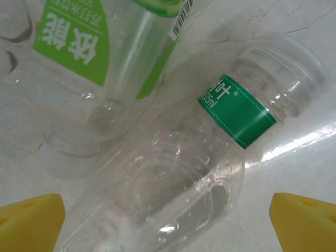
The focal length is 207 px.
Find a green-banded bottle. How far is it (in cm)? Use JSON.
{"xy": [236, 110], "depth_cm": 8.9}
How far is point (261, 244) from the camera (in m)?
0.15
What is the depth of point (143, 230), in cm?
16.8
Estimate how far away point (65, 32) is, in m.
0.09
